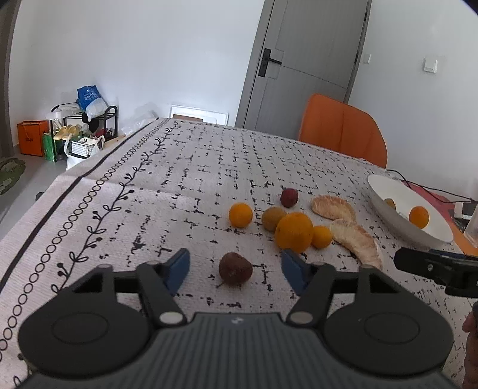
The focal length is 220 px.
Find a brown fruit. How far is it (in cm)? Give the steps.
Pixel: (272, 215)
Edges: (264, 228), (279, 207)
Size in pixels = √((279 − 264)² + (228 − 207)²) = 26 px
Actual size ≈ 2.7 cm
Depth = focal length × actual size ÷ size in pixels = 220 × 2.7 ÷ 26 = 22.8 cm
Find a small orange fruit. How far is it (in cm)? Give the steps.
Pixel: (294, 231)
Edges: (276, 227), (313, 236)
Size in pixels = √((313 − 276)² + (236 − 227)²) = 38 px
Actual size ≈ 3.6 cm
Depth = focal length × actual size ÷ size in pixels = 220 × 3.6 ÷ 38 = 20.8 cm
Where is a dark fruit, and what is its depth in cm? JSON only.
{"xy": [234, 268], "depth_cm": 15.7}
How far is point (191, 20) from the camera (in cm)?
126.7
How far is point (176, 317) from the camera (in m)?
0.059
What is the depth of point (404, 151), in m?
1.001
